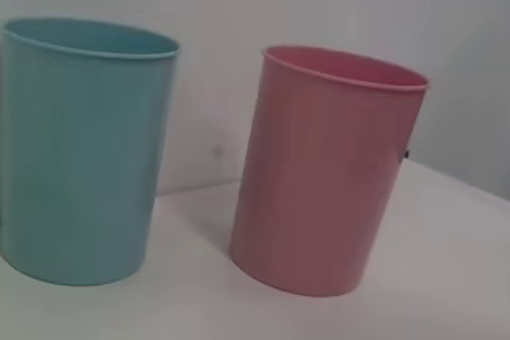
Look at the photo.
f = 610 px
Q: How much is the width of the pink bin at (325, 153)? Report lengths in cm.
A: 14.4 cm wide.
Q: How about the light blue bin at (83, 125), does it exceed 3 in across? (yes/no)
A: yes
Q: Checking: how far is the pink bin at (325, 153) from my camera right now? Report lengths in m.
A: Approximately 0.569 m.
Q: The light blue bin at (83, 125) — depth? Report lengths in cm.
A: Estimated at 51.8 cm.
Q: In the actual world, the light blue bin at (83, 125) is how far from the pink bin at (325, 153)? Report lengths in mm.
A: They're about 224 mm apart.
